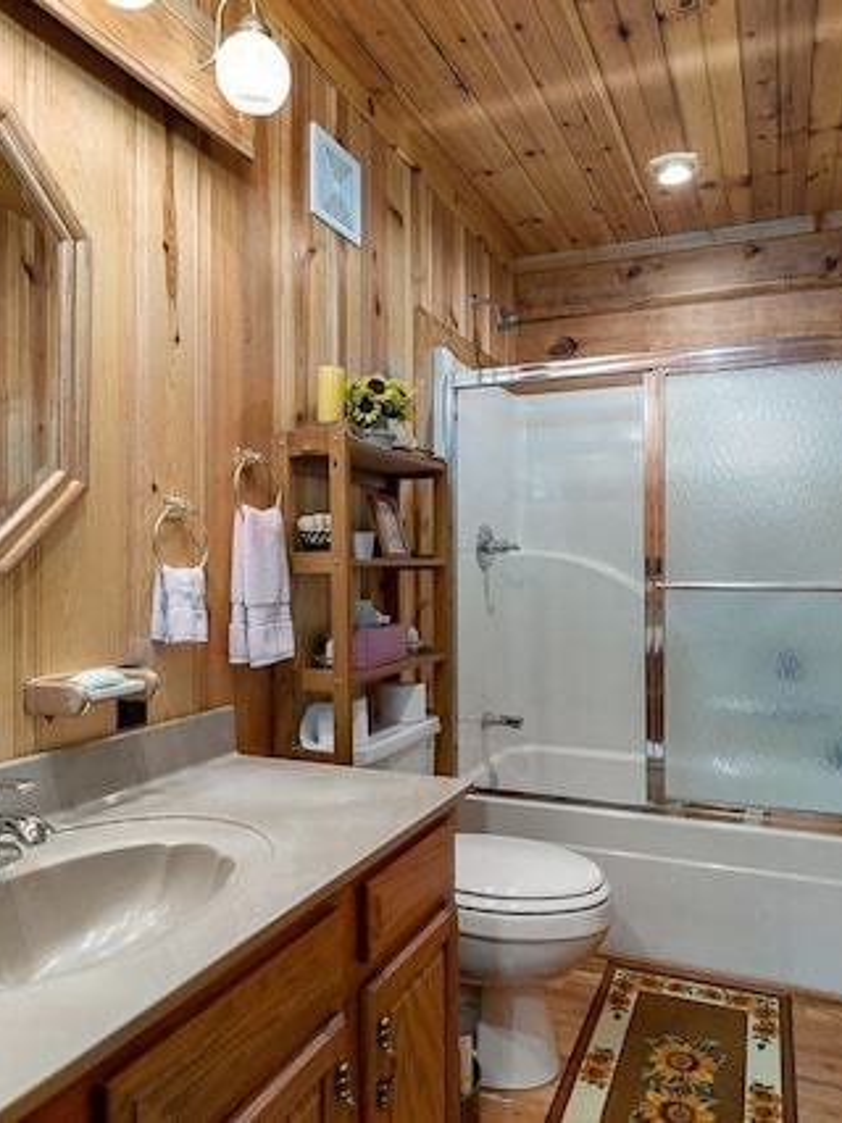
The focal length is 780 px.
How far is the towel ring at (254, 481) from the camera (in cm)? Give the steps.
Edge pixels: (257, 450), (257, 506)
Actual size ≈ 11.9 cm
Apparent size = 506 - 450 = 56 px
Depth = focal length * actual size / apparent size = 780 * 11.9 / 56 = 165.8 cm
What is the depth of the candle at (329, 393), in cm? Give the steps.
Edge pixels: (331, 364), (329, 424)
Actual size ≈ 13.9 cm
Apparent size = sqrt((331 - 329)^2 + (424 - 364)^2) = 60 px
Depth = focal length * actual size / apparent size = 780 * 13.9 / 60 = 180.7 cm
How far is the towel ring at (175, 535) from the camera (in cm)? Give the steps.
Edge pixels: (174, 495), (174, 567)
Actual size ≈ 13.5 cm
Apparent size = 567 - 495 = 72 px
Depth = focal length * actual size / apparent size = 780 * 13.5 / 72 = 146.2 cm
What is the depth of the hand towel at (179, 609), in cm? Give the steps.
Edge pixels: (179, 566), (179, 644)
Actual size ≈ 14.0 cm
Apparent size = 644 - 566 = 78 px
Depth = focal length * actual size / apparent size = 780 * 14.0 / 78 = 140.0 cm
